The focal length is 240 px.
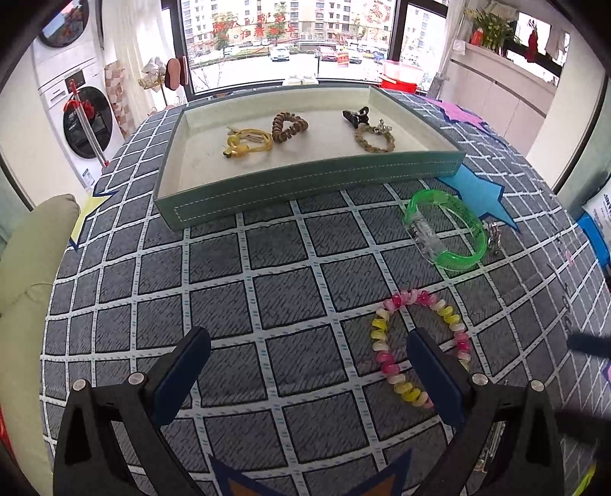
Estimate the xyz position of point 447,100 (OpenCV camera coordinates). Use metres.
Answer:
(1.229, -1.417, 1.439)

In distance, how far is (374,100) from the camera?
0.292 meters

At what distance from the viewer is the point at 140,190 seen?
0.193 meters

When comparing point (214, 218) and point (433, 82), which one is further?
point (433, 82)

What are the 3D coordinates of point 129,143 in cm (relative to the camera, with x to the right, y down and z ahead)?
(-28.1, -18.5, 25.6)

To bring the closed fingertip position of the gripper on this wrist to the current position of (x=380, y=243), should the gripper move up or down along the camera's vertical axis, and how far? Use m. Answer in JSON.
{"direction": "up", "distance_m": 0.047}

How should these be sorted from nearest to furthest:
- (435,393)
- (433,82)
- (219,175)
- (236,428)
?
1. (435,393)
2. (236,428)
3. (219,175)
4. (433,82)

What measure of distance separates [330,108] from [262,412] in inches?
13.96

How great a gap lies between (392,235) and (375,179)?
2.21 inches

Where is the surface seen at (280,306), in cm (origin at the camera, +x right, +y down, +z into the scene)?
(-1.5, 2.6, 13.3)

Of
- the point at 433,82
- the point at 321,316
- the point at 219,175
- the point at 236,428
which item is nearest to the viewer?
the point at 236,428

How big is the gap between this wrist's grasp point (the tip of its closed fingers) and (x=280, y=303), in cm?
1.9

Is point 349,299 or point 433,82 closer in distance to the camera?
point 349,299

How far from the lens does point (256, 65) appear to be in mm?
1381

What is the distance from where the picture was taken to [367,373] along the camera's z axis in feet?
0.368

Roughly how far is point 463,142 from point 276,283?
0.355 m

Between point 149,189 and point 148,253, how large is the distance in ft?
0.291

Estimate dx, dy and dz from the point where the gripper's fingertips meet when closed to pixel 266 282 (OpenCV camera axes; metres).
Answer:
(-0.025, -0.022, 0.010)

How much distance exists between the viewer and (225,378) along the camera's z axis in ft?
0.357

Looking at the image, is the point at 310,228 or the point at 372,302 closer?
the point at 372,302

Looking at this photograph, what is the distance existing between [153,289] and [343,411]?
0.139m

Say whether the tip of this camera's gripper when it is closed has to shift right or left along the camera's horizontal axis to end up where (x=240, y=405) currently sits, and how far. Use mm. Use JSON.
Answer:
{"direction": "left", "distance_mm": 34}

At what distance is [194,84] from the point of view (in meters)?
1.377

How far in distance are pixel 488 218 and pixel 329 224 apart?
16.6 centimetres

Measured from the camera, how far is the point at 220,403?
0.101 m

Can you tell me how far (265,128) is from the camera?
24.6 cm

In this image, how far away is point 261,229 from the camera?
16.3cm
